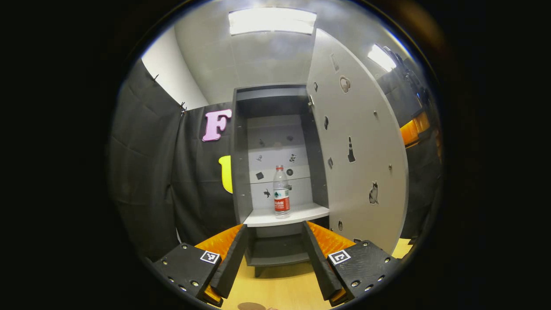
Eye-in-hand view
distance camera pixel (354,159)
0.310 metres.
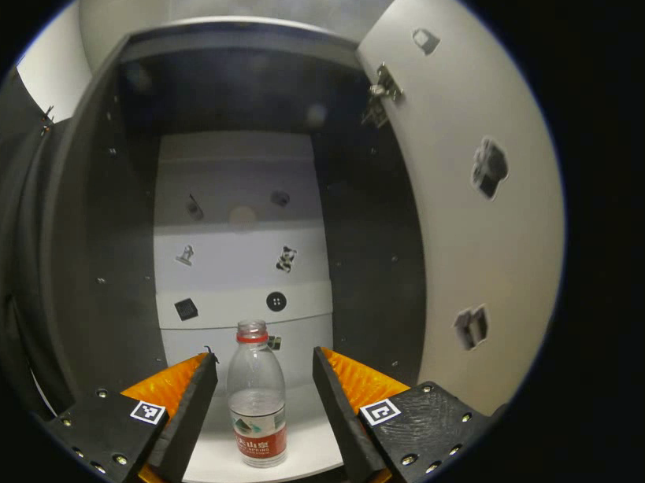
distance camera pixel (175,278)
0.393 metres.
